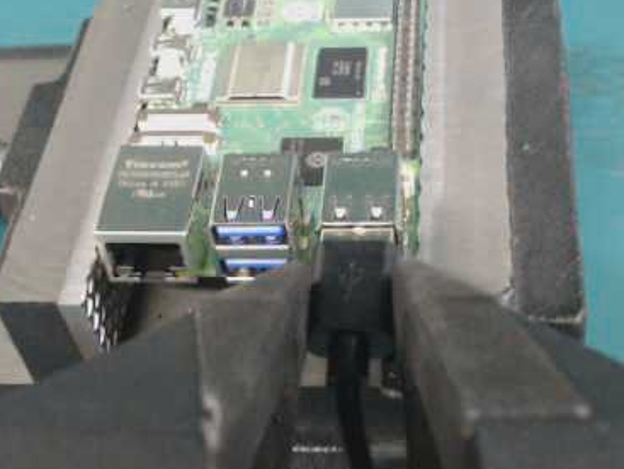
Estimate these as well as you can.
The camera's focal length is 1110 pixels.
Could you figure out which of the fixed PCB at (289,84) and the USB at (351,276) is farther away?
the fixed PCB
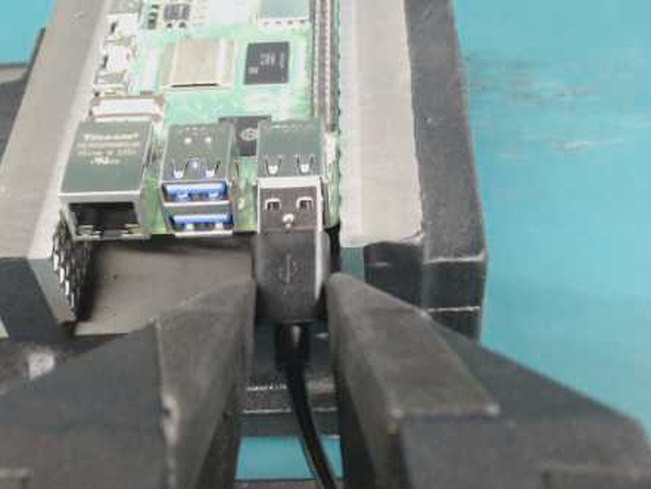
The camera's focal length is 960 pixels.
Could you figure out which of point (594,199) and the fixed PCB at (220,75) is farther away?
point (594,199)
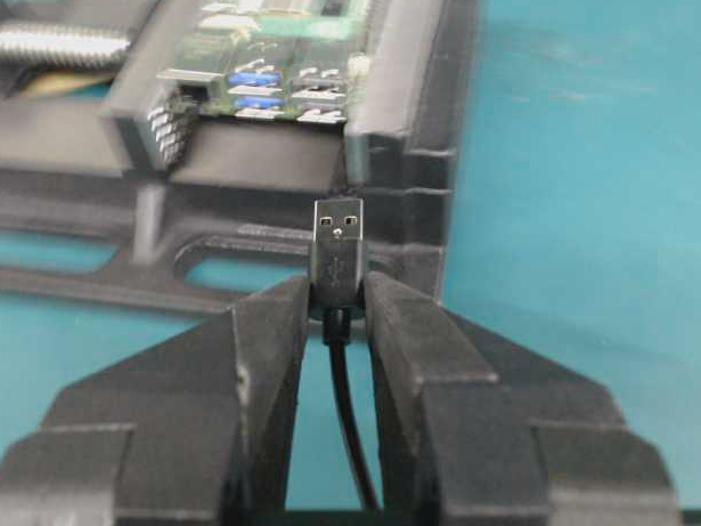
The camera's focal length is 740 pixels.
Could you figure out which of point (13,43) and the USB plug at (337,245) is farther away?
point (13,43)
